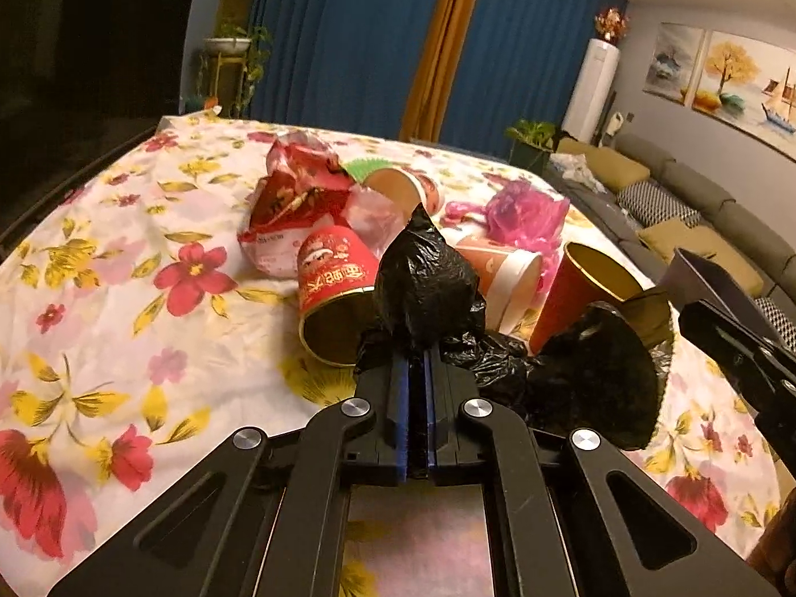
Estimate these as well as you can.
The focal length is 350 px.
- Which is the closer of the two, the red paper cup at 335,267 or the black plastic bag at 424,295? Answer in a sentence.
- The closer one is the black plastic bag.
- The black plastic bag at 424,295 — how wide is it in reality? Tell me briefly.
- Best guess: 3.5 cm.
